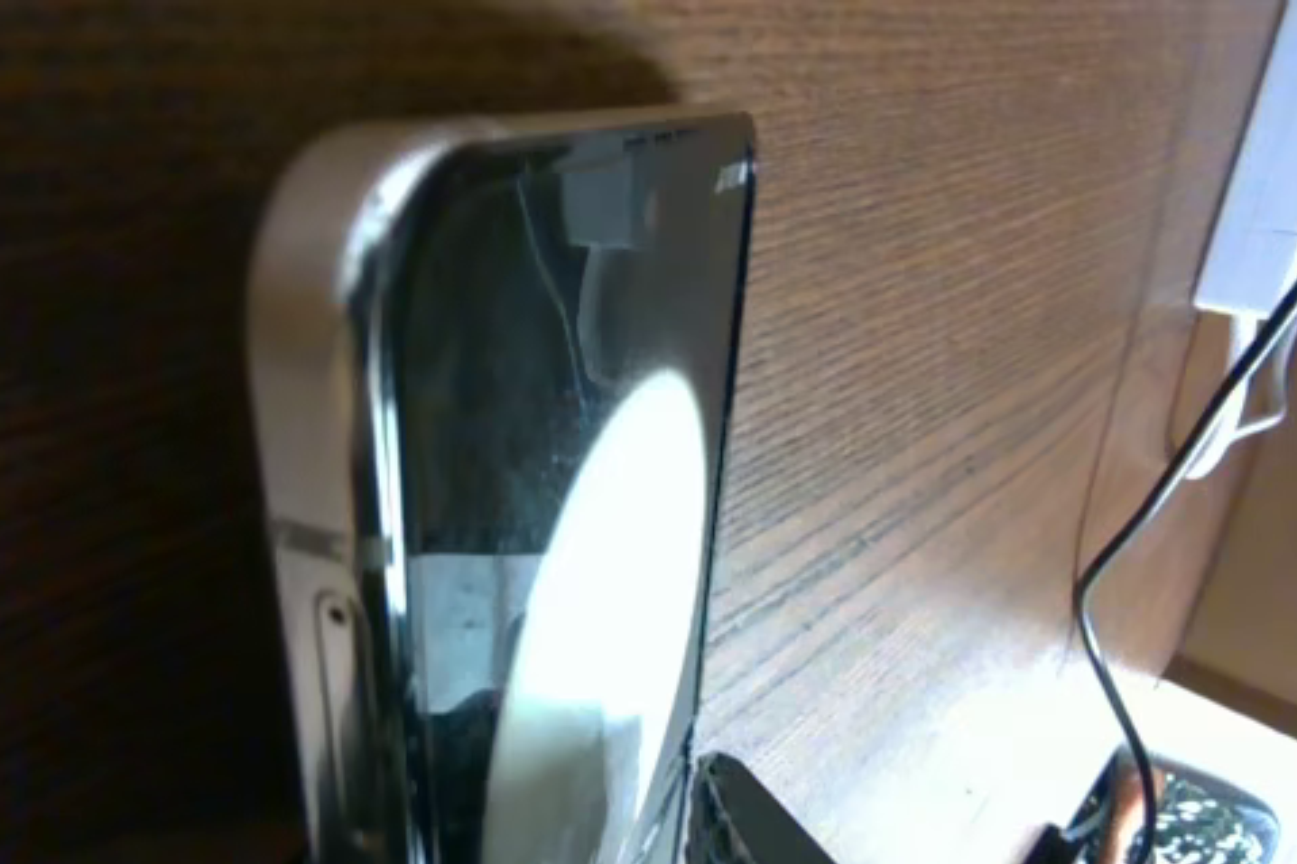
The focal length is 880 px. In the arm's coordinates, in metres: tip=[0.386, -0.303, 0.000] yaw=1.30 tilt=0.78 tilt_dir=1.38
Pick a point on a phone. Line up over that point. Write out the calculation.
Phone: at (499, 272)
Going straight down, the gripper lands at: (571, 800)
Gap right in the picture ~ -0.014 m
Gap up in the picture ~ 0.058 m
Picture right, in the arm's axes = (cos(yaw), sin(yaw)) = (cos(1.30), sin(1.30)) = (0.267, 0.964)
Picture up, in the arm's axes = (-sin(yaw), cos(yaw)) = (-0.964, 0.267)
Move = gap right * picture right + gap up * picture up = -0.014 * (0.267, 0.964) + 0.058 * (-0.964, 0.267) = (-0.060, 0.002) m
New position = tip + move = (0.386, -0.303) + (-0.060, 0.002) = (0.326, -0.301) m
Length of the move = sqrt((-0.060)**2 + 0.002**2) = 0.060 m
Lined up to begin with (within 0.02 m)? 0.060 >= 0.02, so no
